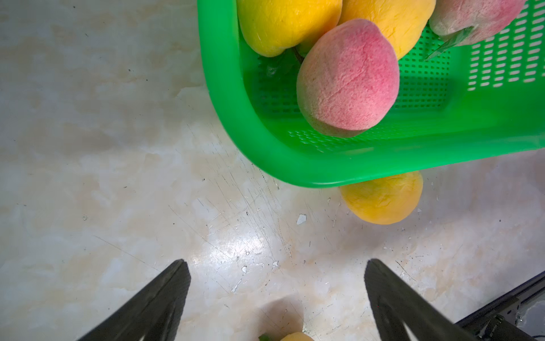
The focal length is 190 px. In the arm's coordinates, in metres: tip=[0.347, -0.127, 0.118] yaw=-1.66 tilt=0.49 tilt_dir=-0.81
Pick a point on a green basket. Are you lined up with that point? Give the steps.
Green basket: at (468, 110)
Going straight down, the gripper lands at: (240, 207)
Error right in the image ~ 0.308 m
Error up in the image ~ 0.099 m
Image right, in the arm's axes = (cos(yaw), sin(yaw)) = (cos(-1.66), sin(-1.66)) = (-0.089, -0.996)
Image up, in the arm's axes = (-sin(yaw), cos(yaw)) = (0.996, -0.089)
Move = error right * image right + error up * image up = 0.308 * (-0.089, -0.996) + 0.099 * (0.996, -0.089) = (0.071, -0.316) m
Goal = tip + move = (0.347, -0.127) + (0.071, -0.316) = (0.418, -0.443) m
Distance to move = sqrt(0.071**2 + (-0.316)**2) = 0.324 m
Lined up (within 0.02 m)? 0.324 >= 0.02, so no
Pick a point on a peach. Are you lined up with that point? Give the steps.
Peach: at (349, 72)
Going straight down, the gripper lands at: (240, 207)
Error right in the image ~ 0.052 m
Error up in the image ~ 0.099 m
Image right, in the arm's axes = (cos(yaw), sin(yaw)) = (cos(-1.66), sin(-1.66)) = (-0.089, -0.996)
Image up, in the arm's axes = (-sin(yaw), cos(yaw)) = (0.996, -0.089)
Move = error right * image right + error up * image up = 0.052 * (-0.089, -0.996) + 0.099 * (0.996, -0.089) = (0.094, -0.061) m
Goal = tip + move = (0.347, -0.127) + (0.094, -0.061) = (0.441, -0.188) m
Distance to move = sqrt(0.094**2 + (-0.061)**2) = 0.112 m
Lined up (within 0.02 m)? 0.112 >= 0.02, so no
